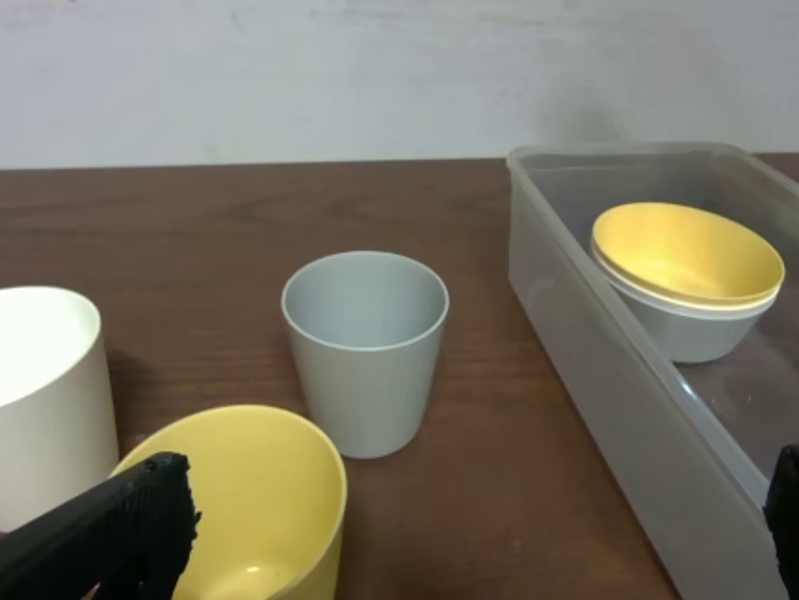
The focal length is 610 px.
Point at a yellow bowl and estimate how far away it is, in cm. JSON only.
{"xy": [681, 249], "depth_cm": 42.0}
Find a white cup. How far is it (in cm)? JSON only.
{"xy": [41, 444], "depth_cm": 23.2}
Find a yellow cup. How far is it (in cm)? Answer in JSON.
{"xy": [268, 485], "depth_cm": 23.3}
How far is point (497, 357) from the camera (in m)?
0.381
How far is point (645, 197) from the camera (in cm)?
44.9
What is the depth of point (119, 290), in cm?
40.3
